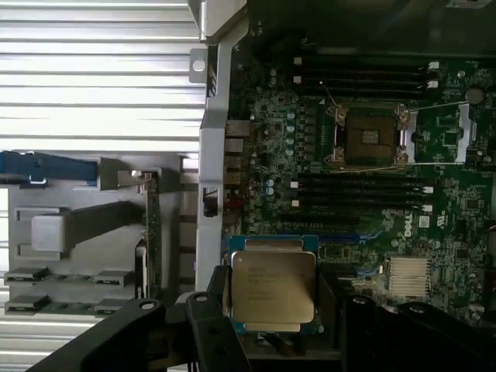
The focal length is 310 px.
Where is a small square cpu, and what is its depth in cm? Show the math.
Location: (273, 280)
Endpoints: (273, 236), (274, 331)
Apparent size = √((274 − 273)² + (331 − 236)²) = 95 px
True size ≈ 4.5 cm
Depth = focal length × true size ÷ apparent size = 310 × 4.5 ÷ 95 = 14.7 cm
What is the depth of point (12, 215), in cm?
38.2
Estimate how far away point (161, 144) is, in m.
0.38
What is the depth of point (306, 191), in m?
0.35
